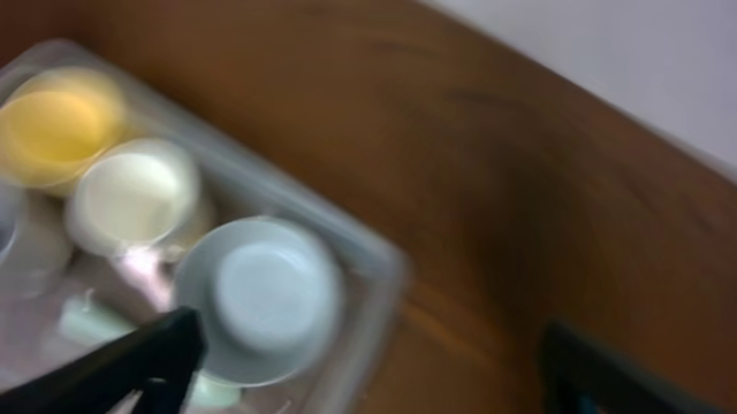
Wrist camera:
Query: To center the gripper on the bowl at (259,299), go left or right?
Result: left
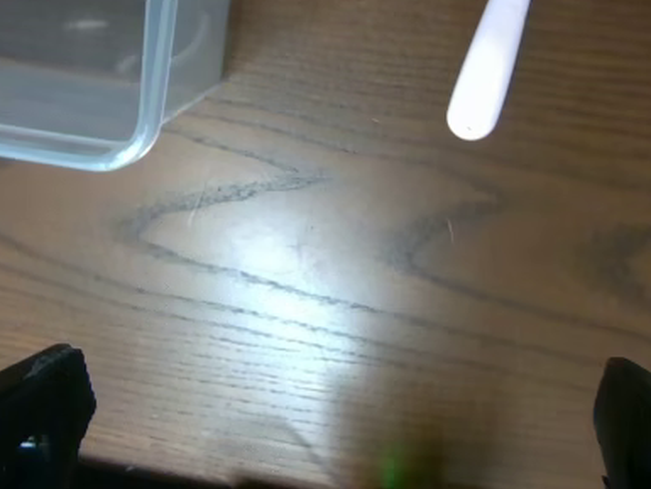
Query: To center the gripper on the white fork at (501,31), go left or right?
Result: right
